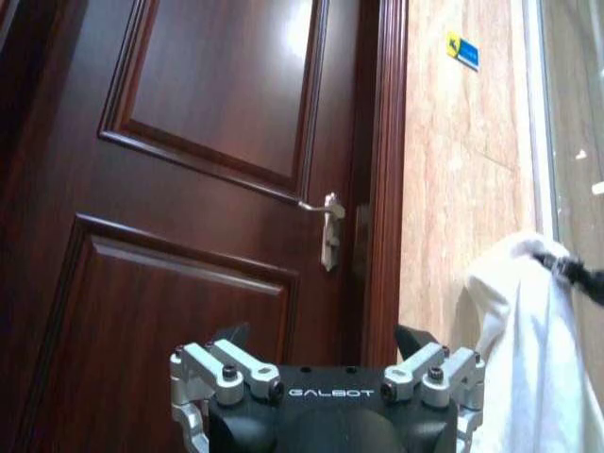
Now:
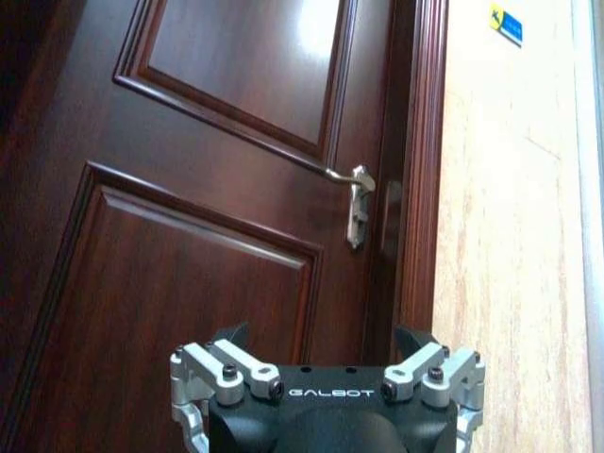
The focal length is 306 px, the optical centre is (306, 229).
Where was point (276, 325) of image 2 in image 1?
[257, 348]
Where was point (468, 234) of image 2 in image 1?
[431, 251]
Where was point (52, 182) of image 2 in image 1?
[45, 237]
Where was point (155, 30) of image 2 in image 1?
[136, 85]
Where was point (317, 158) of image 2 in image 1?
[291, 190]
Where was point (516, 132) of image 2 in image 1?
[474, 151]
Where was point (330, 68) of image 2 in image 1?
[301, 104]
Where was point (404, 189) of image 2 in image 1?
[370, 214]
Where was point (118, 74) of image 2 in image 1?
[102, 130]
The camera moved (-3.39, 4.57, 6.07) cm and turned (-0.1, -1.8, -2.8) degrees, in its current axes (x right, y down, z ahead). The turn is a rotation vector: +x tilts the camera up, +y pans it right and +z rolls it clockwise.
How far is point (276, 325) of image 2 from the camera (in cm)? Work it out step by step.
Same point in image 1: (257, 348)
Lens distortion: small, but non-square pixels can throw off triangulation
Depth by eye: about 60.3 cm
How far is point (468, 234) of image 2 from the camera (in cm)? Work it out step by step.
Same point in image 1: (431, 251)
Lens distortion: small
Corrected for the turn = (431, 251) rotated by (0.1, 1.8, 2.8) degrees = (441, 257)
Disparity in x = 441 - 468 = -27 px
Pixels from centre = 441 - 306 = 135 px
Depth = (focal length * move right - pixels from centre * move ahead) / disparity = (306 * (-3.39) - 135 * 6.07) / (-27) = (-1037.34 - 819.45) / (-27) = -1856.79 / (-27) = 68.8 cm
